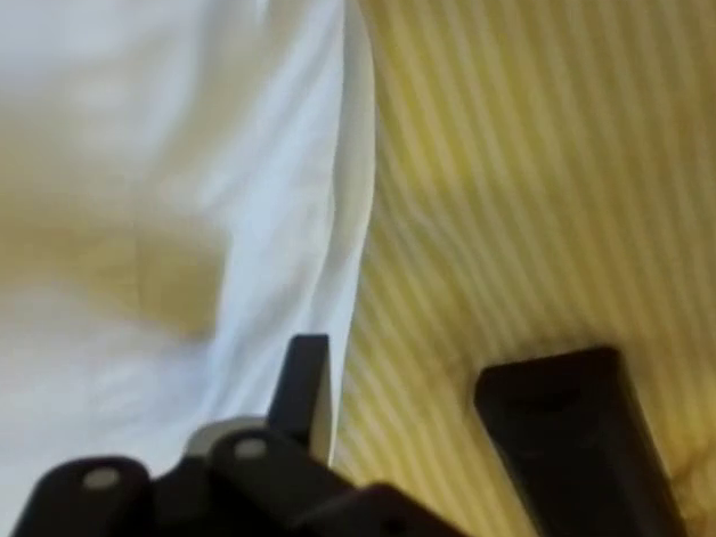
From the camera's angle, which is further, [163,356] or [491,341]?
[491,341]

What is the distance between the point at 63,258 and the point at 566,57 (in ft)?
0.507

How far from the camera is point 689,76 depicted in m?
0.228

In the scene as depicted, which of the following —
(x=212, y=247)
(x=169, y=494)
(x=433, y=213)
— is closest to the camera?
(x=169, y=494)

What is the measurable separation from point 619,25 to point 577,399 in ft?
0.417

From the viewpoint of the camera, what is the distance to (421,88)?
0.237 metres

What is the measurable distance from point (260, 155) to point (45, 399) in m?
0.055

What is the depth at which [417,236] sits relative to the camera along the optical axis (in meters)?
0.271

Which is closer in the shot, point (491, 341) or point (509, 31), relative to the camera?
point (509, 31)

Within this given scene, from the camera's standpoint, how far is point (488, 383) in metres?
0.297

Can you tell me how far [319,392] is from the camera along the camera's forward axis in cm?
13.8

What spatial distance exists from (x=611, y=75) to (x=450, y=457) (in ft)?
0.525

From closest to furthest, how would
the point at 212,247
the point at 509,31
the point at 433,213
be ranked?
the point at 212,247
the point at 509,31
the point at 433,213

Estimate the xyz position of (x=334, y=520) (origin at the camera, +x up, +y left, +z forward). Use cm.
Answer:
(-2.8, 0.2, 9.3)

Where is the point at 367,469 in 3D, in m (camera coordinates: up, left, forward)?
(-0.079, -0.004, 0.330)

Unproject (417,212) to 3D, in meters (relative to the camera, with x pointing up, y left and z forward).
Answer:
(0.018, -0.019, 0.264)

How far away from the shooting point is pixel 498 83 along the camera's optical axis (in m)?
0.236

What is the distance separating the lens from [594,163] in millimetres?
247

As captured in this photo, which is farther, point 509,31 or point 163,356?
point 509,31

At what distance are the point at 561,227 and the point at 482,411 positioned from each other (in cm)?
7.8

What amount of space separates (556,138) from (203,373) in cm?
13.7

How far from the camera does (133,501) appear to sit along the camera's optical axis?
0.346ft

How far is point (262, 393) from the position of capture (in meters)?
0.173
